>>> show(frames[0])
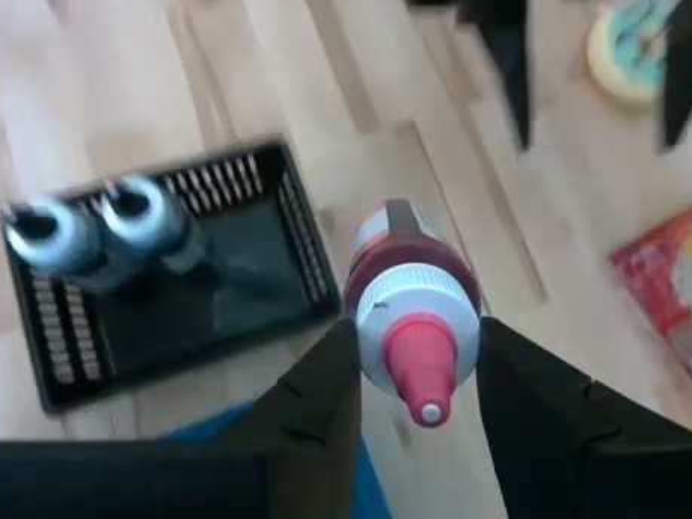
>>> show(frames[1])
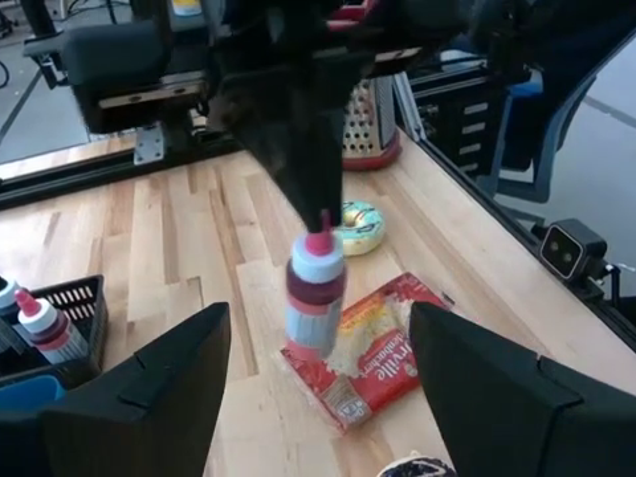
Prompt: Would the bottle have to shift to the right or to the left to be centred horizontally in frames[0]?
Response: right

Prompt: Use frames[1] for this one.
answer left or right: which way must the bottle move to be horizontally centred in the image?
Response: right

